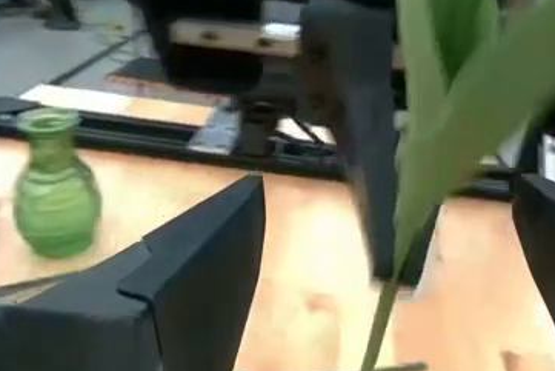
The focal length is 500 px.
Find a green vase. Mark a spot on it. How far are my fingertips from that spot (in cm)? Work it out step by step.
Where the fingertips would meet: at (387, 204), depth ≈ 11.0 cm
Green vase: at (57, 196), depth ≈ 44.3 cm
Forward = object depth - fingertip depth = 44.3 - 11.0 = 33.3 cm
Right of the fingertips ≈ -26.4 cm
Down from the fingertips ≈ 5.1 cm
Total distance = √(forward² + right² + down²) = √(33.3² + (-26.4)² + 5.1²) = 42.8 cm
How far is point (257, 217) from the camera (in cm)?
10.4
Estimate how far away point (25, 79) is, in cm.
286.4
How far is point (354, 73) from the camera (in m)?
0.15
